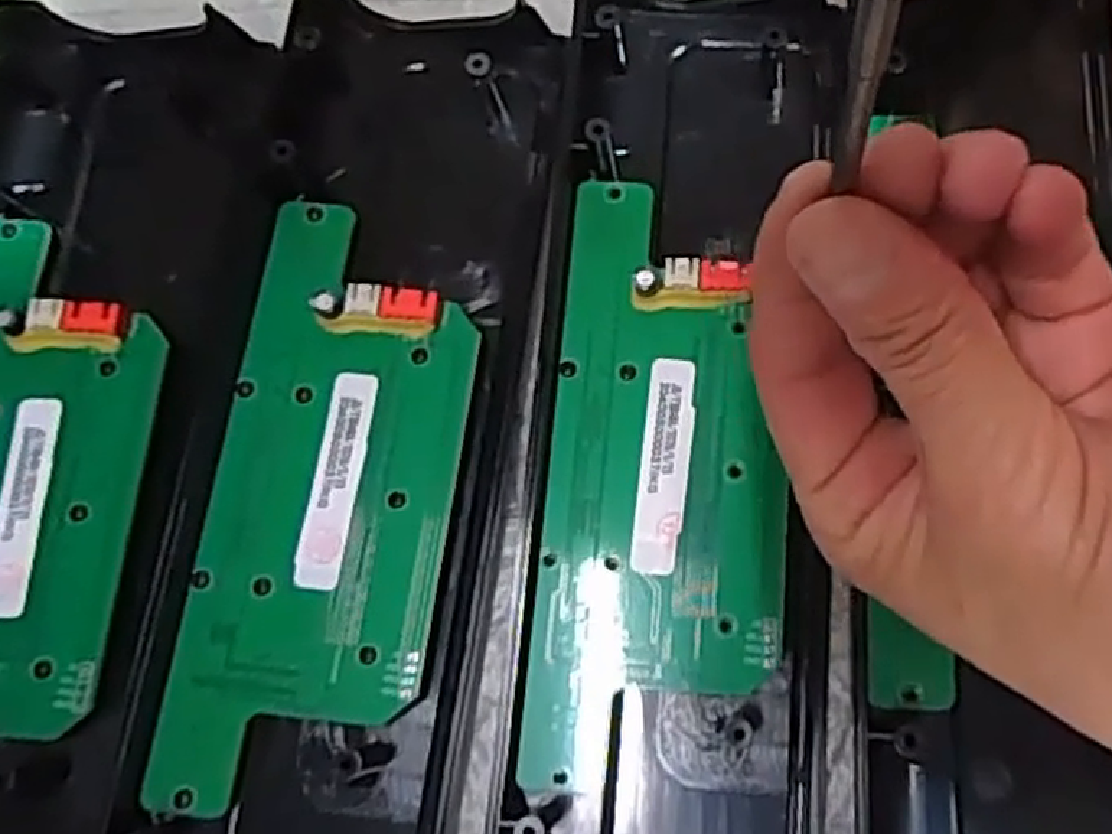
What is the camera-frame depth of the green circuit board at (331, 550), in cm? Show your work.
Edges: (347, 207), (203, 819)
Physical size across the view ≈ 14.3 cm
Size in the image = √((347 − 203)² + (819 − 207)²) = 629 px
Focal length ≈ 1030 px
Depth = focal length × physical size / size in the image = 1030 × 14.3 / 629 = 23.4 cm
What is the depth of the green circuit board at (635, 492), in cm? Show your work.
Edges: (639, 181), (577, 794)
Physical size across the view ≈ 14.1 cm
Size in the image = √((639 − 577)² + (794 − 181)²) = 616 px
Depth = focal length × physical size / size in the image = 1030 × 14.1 / 616 = 23.6 cm
